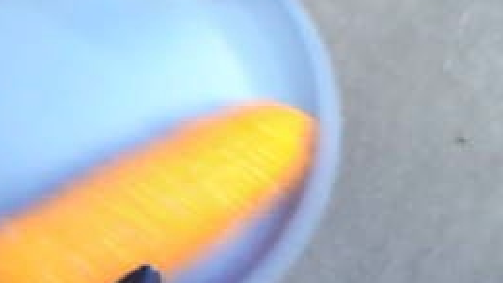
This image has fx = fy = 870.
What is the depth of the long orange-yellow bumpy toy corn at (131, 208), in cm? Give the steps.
Real size ≈ 5.0 cm
Edges: (109, 164), (164, 274)
Size in the image = √((164 − 109)² + (274 − 164)²) = 123 px
Distance = focal length × real size ÷ size in the image = 870 × 5.0 ÷ 123 = 35.4 cm
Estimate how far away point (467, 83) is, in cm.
50.2
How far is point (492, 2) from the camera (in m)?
0.54
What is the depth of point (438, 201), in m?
0.45
